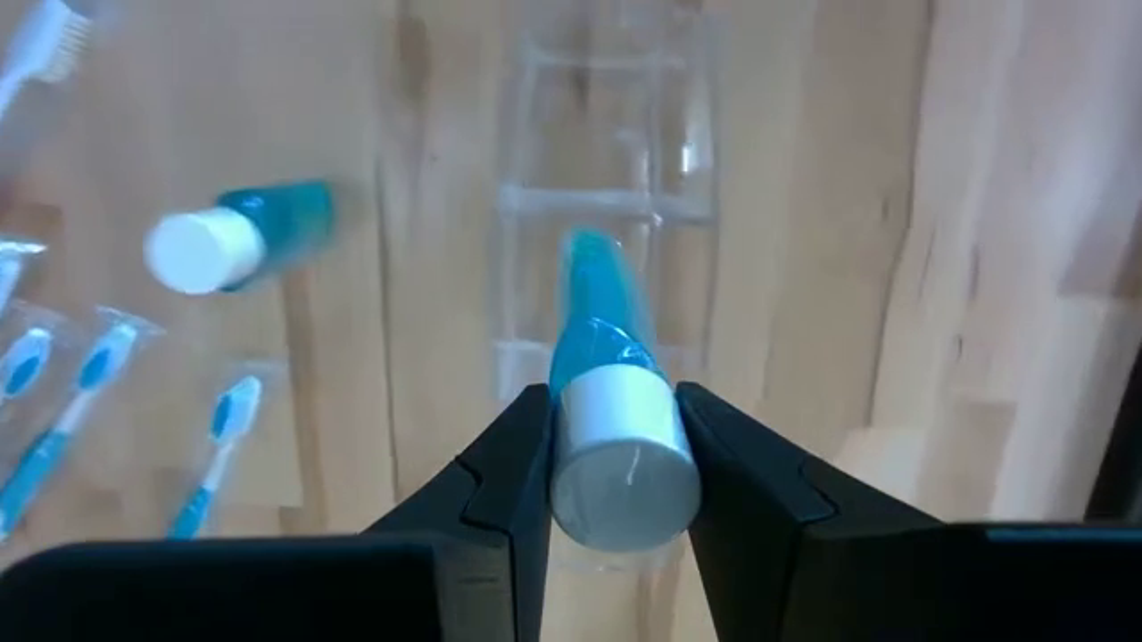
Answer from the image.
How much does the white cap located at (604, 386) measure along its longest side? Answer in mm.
29 millimeters
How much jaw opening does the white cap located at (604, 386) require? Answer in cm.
1.9 centimeters
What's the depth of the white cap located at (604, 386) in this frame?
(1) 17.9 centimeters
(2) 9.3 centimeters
(2)
